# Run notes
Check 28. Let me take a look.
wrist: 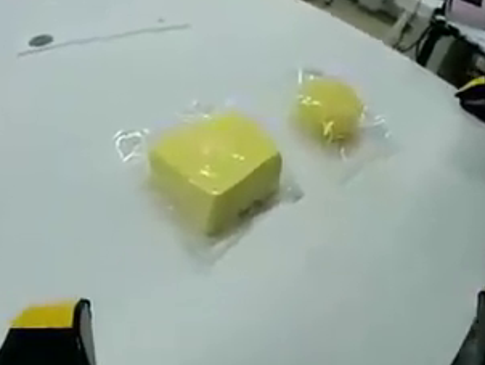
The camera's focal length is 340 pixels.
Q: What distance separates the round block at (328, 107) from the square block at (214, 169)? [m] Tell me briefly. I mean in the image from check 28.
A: Straight-line distance, the round block at (328, 107) to the square block at (214, 169): 0.167m.
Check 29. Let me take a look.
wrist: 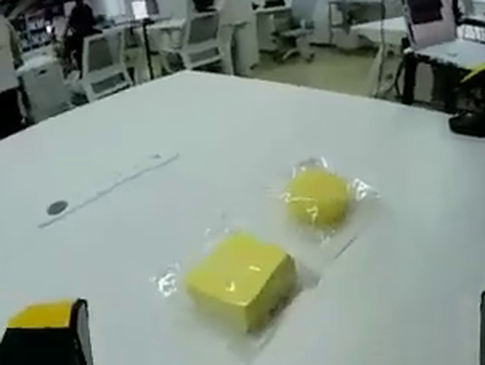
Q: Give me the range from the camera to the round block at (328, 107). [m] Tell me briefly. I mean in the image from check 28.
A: Relative to the camera, the round block at (328, 107) sits at a depth of 0.365m.
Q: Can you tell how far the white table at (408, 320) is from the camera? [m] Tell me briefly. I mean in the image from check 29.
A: The estimated depth of the white table at (408, 320) from the camera is 0.272m.
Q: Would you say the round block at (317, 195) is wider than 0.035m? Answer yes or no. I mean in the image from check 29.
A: yes
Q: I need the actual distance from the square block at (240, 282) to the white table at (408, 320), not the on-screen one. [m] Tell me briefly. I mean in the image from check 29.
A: The Euclidean distance from the square block at (240, 282) to the white table at (408, 320) measures 0.162m.
